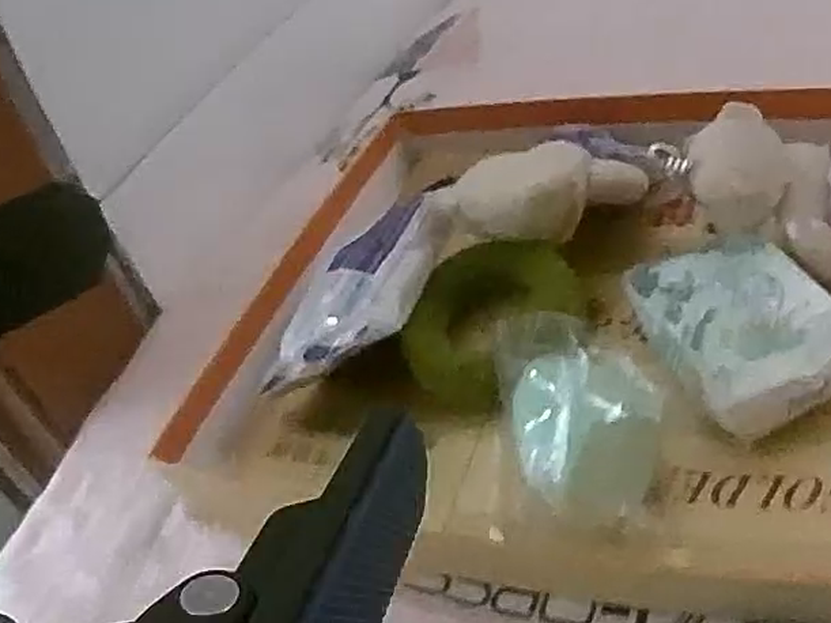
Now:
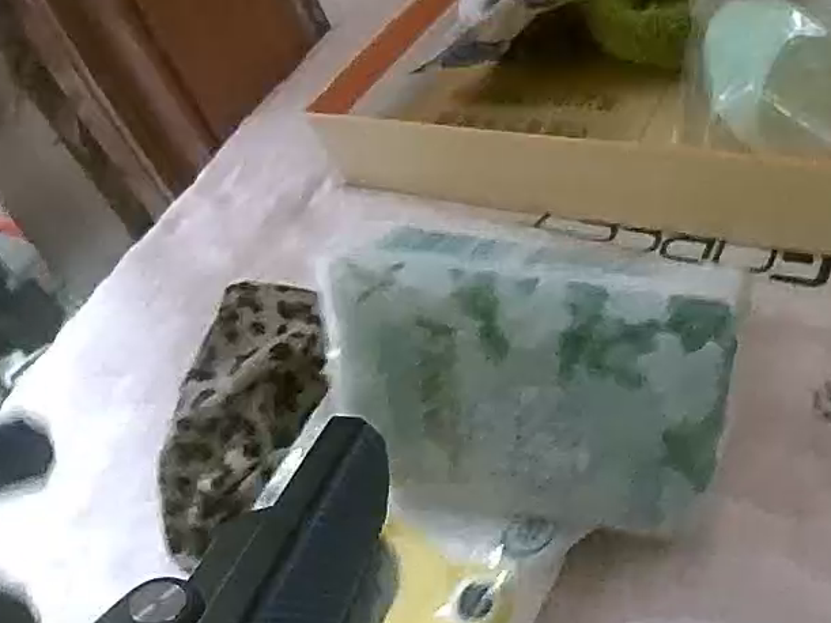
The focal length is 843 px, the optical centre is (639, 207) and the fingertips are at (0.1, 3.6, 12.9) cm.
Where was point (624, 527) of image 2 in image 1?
out of view
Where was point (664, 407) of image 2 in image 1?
out of view
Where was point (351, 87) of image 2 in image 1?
[183, 430]
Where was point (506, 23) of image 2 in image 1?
[325, 365]
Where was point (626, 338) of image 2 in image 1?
out of view
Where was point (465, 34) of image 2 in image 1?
[288, 377]
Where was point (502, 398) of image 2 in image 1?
out of view
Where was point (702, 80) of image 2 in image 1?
[514, 448]
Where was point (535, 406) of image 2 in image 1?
out of view
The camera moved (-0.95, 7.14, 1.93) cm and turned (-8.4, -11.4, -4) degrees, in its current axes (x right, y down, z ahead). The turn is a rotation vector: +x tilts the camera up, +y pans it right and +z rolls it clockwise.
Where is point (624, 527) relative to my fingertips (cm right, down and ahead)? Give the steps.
In image 1: out of view, so can't triangulate
Depth ≈ 15.1 cm
Right of the camera ≈ -0.3 cm
Down from the camera ≈ 6.0 cm
From the fingertips = (right, down, depth) - fingertips = (-0.3, 6.0, 15.1) - (0.1, 3.6, 12.9) = (-0.4, 2.4, 2.2) cm
Between the fingers? no
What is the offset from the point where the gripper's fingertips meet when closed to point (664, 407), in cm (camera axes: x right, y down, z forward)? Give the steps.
In image 1: out of view, so can't triangulate
Depth ≈ 14.1 cm
Right of the camera = (x - centre x) * depth / focal length = (664 - 639) * 14.1 / 843 = 0.4 cm
Down from the camera = (y - centre y) * depth / focal length = (407 - 207) * 14.1 / 843 = 3.3 cm
From the fingertips = (right, down, depth) - fingertips = (0.4, 3.3, 14.1) - (0.1, 3.6, 12.9) = (0.3, -0.3, 1.2) cm
Between the fingers? maybe
